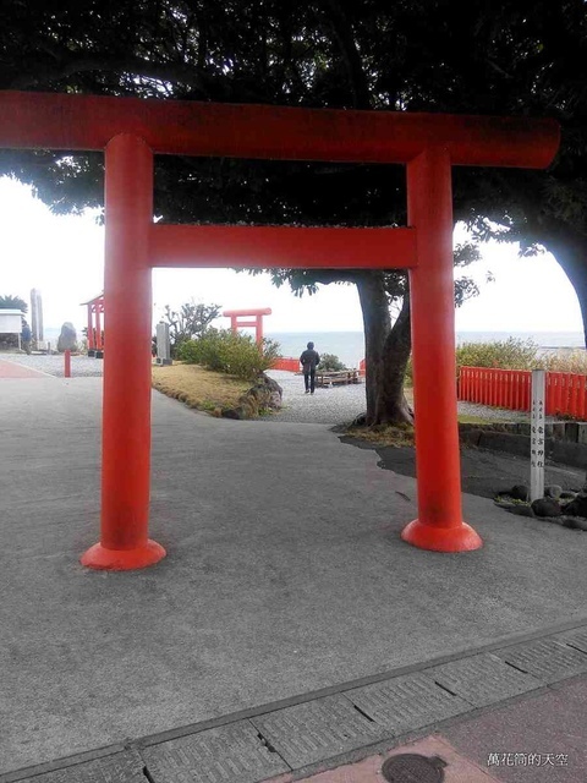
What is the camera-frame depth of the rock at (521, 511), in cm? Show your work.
Edge pixels: (510, 508), (533, 512)
Physical size parallel to the image plane ≈ 22.6 cm
Apparent size = √((533 − 510)² + (512 − 508)²) = 23 px
Focal length ≈ 620 px
Depth = focal length × physical size / apparent size = 620 × 22.6 / 23 = 609.2 cm
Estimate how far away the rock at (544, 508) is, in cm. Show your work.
Edge pixels: (530, 506), (561, 506)
Physical size parallel to the image plane ≈ 29.6 cm
Apparent size = 561 − 530 = 31 px
Depth = focal length × physical size / apparent size = 620 × 29.6 / 31 = 592.0 cm
